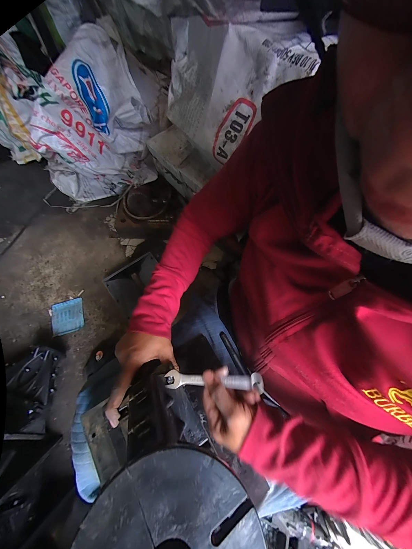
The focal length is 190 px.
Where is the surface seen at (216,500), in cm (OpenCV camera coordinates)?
(0.7, 14.6, 12.8)

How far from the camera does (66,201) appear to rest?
3.510 ft

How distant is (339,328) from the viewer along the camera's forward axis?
0.184 meters

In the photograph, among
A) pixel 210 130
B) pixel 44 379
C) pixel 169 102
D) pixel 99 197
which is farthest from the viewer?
pixel 99 197

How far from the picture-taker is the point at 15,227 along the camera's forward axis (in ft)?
3.316

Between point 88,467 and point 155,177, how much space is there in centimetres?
98.2

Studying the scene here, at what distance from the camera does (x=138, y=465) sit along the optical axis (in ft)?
0.435

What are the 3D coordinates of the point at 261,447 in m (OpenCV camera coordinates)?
(0.062, 0.191, 0.219)

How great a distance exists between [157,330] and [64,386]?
0.667m

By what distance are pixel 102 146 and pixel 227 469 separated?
3.386 ft

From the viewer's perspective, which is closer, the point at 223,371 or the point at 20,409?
the point at 223,371

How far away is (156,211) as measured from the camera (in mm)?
935

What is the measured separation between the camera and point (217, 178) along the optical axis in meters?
0.298

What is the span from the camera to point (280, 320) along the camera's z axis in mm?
217

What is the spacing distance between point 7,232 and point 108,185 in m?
0.565

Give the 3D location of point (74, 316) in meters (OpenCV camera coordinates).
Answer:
(-0.547, 0.175, 0.819)

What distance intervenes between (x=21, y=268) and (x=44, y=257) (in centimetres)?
9.9

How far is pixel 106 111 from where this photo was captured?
2.539 ft

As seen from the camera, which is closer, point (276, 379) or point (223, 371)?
point (223, 371)

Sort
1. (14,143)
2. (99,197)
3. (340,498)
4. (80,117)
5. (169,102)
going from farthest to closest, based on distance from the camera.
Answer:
(14,143) > (99,197) > (80,117) > (169,102) > (340,498)

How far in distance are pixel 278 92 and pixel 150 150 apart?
74.1 centimetres

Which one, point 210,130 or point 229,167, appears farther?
point 210,130

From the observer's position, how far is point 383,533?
19.2 centimetres
